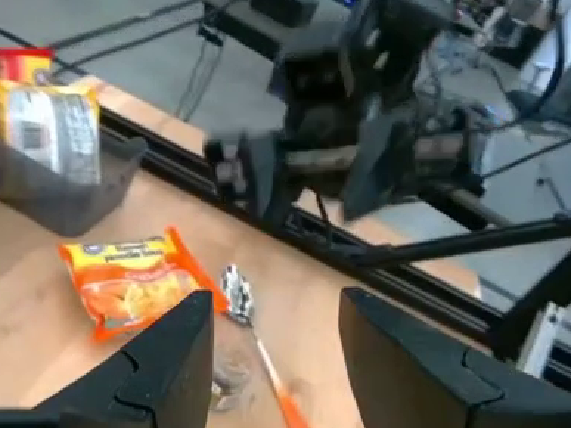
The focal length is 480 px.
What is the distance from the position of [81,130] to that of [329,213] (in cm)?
37.8

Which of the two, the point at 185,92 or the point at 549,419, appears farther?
the point at 185,92

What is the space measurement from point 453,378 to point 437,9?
13.41 inches

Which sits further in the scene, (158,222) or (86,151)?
(158,222)

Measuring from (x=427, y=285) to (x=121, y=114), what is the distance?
1.756ft

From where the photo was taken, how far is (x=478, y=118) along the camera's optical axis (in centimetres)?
31.4

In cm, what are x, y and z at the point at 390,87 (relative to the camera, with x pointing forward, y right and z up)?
(37.3, 7.7, 9.5)

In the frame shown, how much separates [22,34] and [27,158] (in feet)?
8.94

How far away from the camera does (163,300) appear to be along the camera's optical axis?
45.4 centimetres

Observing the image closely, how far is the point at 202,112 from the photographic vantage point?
9.188 feet

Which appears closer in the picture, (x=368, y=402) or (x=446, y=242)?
(x=368, y=402)

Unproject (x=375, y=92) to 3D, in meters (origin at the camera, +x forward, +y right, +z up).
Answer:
(0.357, 0.064, 0.088)

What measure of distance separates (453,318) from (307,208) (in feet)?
0.82

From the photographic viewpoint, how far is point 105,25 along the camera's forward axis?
3232mm

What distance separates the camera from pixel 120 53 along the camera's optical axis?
9.758ft

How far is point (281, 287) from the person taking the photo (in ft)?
1.96

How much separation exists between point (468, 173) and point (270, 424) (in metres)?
0.28

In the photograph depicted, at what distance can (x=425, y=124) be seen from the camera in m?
0.32

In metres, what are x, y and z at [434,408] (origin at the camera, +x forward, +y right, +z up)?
(0.068, 0.020, -0.027)

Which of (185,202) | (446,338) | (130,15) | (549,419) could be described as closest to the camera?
(549,419)

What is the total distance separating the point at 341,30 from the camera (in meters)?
0.32

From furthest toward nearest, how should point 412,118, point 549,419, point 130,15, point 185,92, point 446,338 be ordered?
point 130,15
point 185,92
point 412,118
point 446,338
point 549,419

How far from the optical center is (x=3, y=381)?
0.36 m
